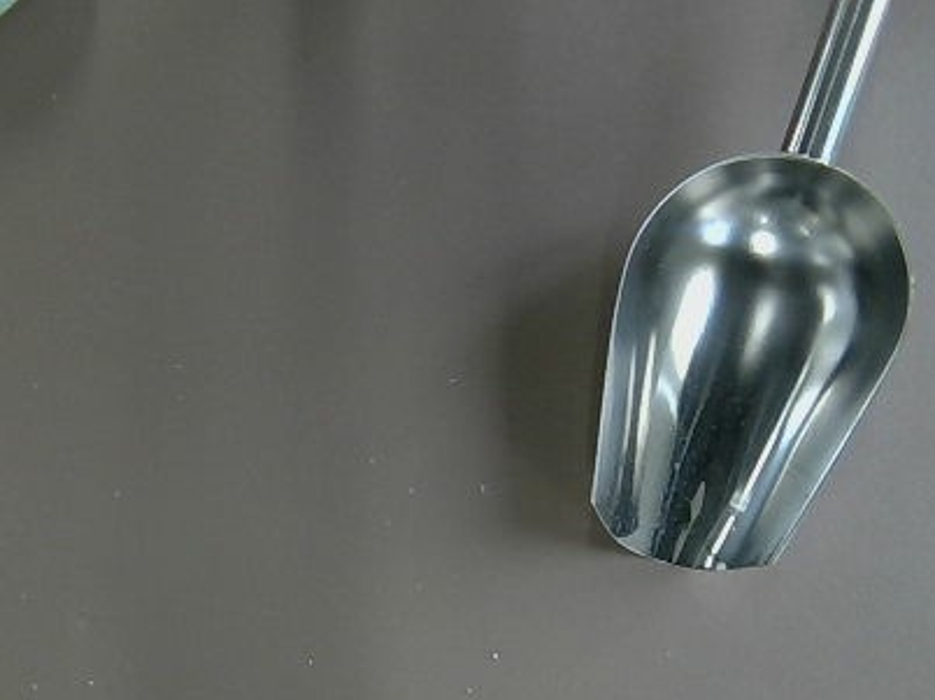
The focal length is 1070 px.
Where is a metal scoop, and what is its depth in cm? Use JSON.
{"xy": [764, 289], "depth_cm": 38.4}
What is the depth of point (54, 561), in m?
0.414
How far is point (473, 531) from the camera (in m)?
0.408
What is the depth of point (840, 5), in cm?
35.6
